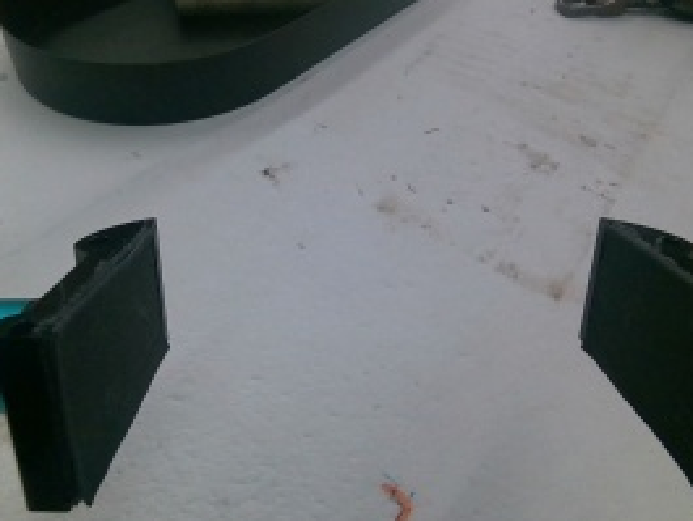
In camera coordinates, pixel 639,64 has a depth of 13 inches.
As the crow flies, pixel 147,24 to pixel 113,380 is 12 inches.
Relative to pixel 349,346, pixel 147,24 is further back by 6 inches.
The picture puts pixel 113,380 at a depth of 3 inches.
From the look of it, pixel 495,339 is 7 inches from the camera.
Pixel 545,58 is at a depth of 13 inches.
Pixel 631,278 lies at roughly 4 inches from the camera.
